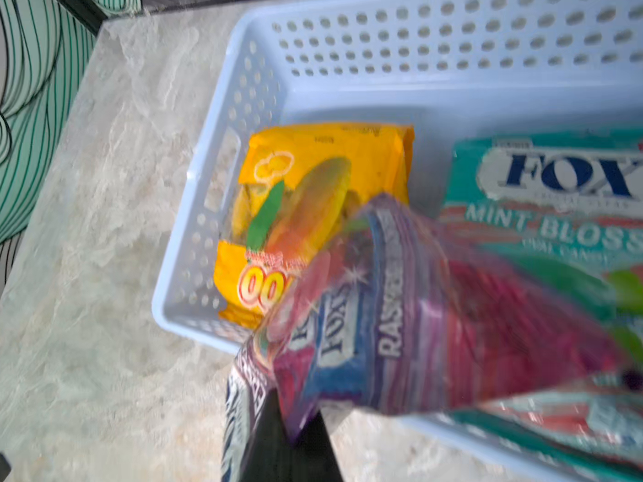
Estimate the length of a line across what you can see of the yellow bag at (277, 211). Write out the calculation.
Real size: about 16.0 cm
Edges: (216, 261), (384, 125)
Size in the image = sqrt((384 - 216)^2 + (261 - 125)^2) = 216 px
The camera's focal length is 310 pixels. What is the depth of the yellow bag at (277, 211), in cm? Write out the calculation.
Depth = focal length * real size / size in the image = 310 * 16.0 / 216 = 23.0 cm
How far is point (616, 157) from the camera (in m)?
0.177
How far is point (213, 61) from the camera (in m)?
0.413
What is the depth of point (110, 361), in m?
0.342
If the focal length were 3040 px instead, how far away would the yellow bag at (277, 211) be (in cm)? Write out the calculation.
Depth = focal length * real size / size in the image = 3040 * 16.0 / 216 = 225.2 cm
